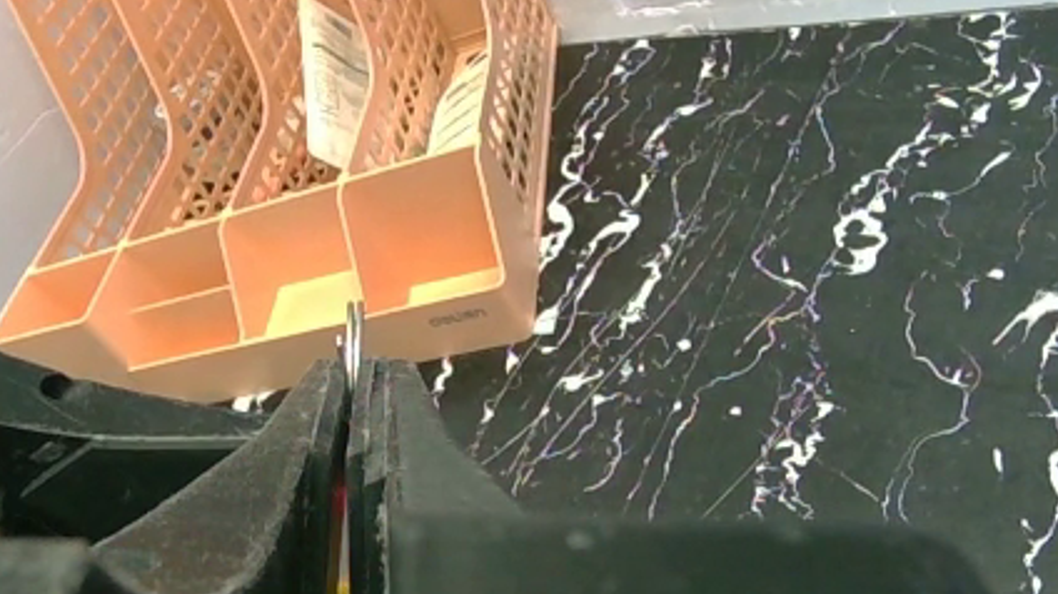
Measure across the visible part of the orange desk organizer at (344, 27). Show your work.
Physical span ≈ 36.6 cm
Endpoints: (32, 42), (550, 18)
Apparent span = √((550 − 32)² + (42 − 18)²) = 519 px
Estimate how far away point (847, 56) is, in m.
0.568
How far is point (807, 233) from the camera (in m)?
0.485
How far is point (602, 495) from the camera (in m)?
0.431
